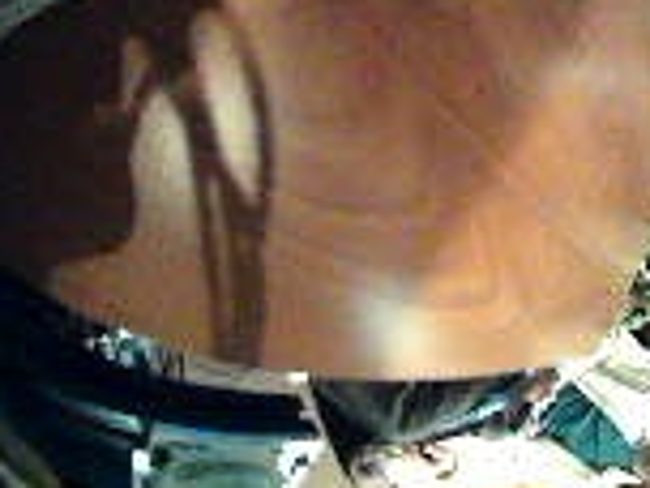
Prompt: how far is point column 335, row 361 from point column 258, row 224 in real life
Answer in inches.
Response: 2.9 inches

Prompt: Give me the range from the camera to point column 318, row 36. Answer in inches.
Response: 3.2 inches

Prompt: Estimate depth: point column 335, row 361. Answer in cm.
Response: 14.6 centimetres

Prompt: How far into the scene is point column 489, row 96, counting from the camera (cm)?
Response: 10.9 centimetres

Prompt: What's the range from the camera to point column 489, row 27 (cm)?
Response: 9.3 centimetres

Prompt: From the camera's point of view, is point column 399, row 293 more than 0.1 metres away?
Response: yep

